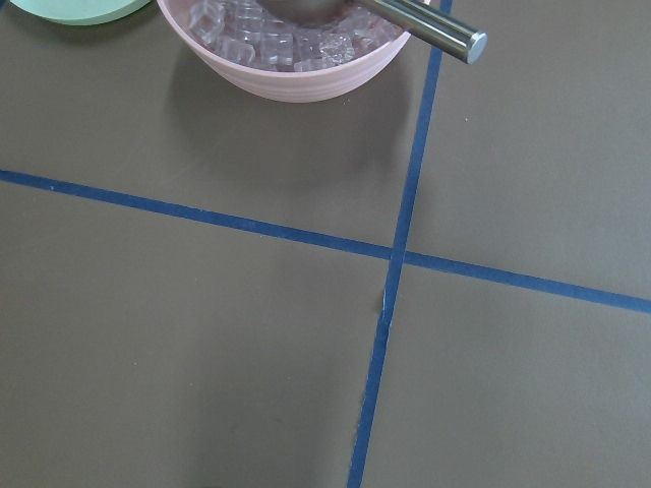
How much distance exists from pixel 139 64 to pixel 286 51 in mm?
147

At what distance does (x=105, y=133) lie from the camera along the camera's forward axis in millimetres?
397

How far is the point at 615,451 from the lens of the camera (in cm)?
33.3

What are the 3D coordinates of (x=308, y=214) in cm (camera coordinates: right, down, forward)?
(-1.4, -2.3, 37.7)

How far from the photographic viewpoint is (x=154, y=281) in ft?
1.21

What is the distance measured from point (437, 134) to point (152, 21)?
10.71 inches

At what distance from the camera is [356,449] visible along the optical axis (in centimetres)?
33.8

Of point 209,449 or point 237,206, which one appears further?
point 237,206

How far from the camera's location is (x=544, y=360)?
348 millimetres

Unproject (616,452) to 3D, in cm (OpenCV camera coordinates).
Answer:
(20.6, 15.0, 33.3)

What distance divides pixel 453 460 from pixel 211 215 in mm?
259

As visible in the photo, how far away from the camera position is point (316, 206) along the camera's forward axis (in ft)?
1.24

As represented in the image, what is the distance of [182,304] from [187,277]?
0.85 inches

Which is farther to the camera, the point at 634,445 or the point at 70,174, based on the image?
the point at 70,174

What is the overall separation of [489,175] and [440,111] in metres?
0.07

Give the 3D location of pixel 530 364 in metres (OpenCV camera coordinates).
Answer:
(0.150, 0.090, 0.347)

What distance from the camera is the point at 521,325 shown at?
0.35 m

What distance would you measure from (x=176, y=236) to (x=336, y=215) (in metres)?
0.13

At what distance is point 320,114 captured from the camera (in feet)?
1.30

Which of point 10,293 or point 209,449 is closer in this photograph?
point 209,449

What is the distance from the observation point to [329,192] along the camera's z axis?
0.38 metres
